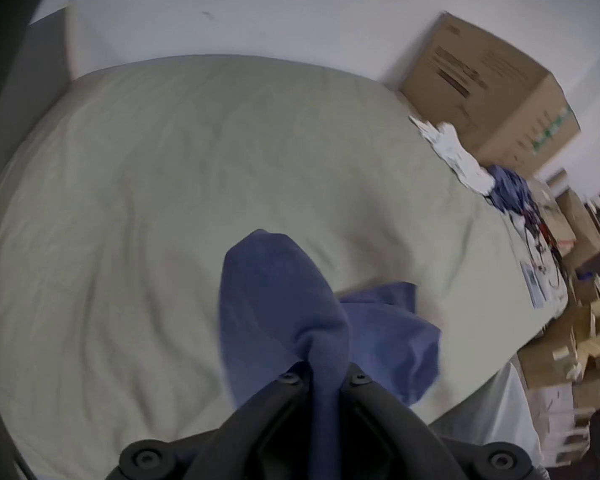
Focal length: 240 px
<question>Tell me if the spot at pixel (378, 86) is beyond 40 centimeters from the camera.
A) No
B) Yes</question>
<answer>B</answer>
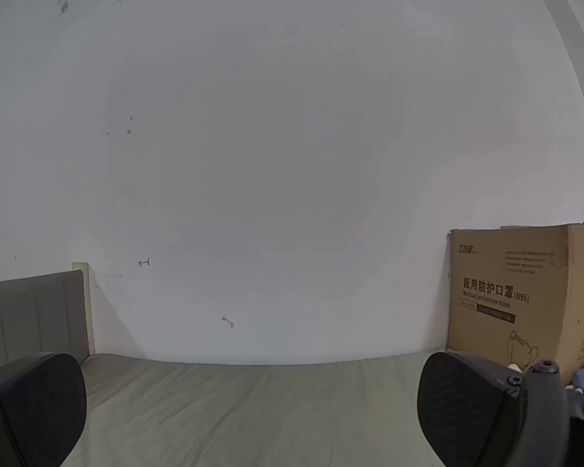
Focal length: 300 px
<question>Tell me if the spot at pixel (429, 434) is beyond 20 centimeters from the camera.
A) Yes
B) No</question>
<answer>B</answer>
